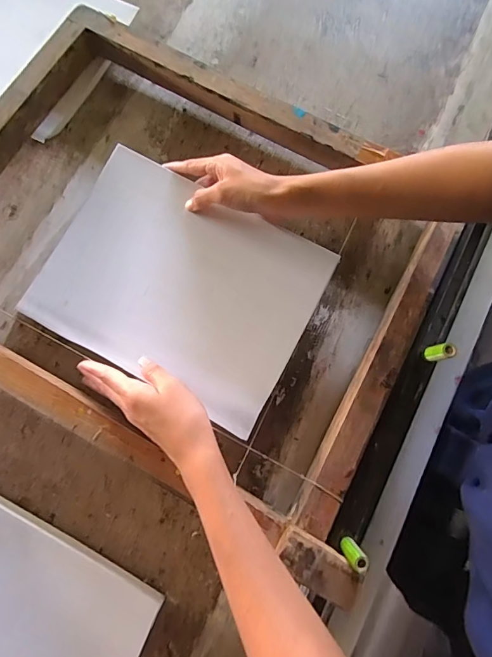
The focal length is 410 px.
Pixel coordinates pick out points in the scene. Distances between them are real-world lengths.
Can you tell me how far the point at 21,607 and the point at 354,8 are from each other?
0.763 meters

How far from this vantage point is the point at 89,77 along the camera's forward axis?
1.546 feet

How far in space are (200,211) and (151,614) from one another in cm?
37.1

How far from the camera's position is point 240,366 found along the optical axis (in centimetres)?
41.7

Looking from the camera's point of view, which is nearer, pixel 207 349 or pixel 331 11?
pixel 207 349

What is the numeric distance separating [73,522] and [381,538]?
294 millimetres

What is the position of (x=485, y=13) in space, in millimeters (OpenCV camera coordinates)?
(316, -417, 503)

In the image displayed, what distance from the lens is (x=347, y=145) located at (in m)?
0.422

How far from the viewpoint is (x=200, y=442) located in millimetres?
337

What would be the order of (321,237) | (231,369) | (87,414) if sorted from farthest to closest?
(321,237) → (231,369) → (87,414)

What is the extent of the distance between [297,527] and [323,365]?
0.153 meters

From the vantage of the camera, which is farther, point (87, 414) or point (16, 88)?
point (16, 88)

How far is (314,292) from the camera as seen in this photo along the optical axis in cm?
42.2

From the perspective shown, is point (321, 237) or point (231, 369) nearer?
point (231, 369)

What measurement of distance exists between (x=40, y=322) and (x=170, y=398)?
0.177m

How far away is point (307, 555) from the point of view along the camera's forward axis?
34.8 cm

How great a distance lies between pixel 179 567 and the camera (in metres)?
0.403

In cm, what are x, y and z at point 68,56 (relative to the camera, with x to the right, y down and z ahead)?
(-20.4, -31.5, 44.1)

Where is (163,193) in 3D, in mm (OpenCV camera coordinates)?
(-88, -147, 425)

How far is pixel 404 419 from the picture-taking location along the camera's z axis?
1.281 feet

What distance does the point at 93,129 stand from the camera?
47.4 centimetres

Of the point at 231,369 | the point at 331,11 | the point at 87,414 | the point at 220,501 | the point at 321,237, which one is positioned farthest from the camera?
the point at 331,11

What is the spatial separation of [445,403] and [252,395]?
0.203m
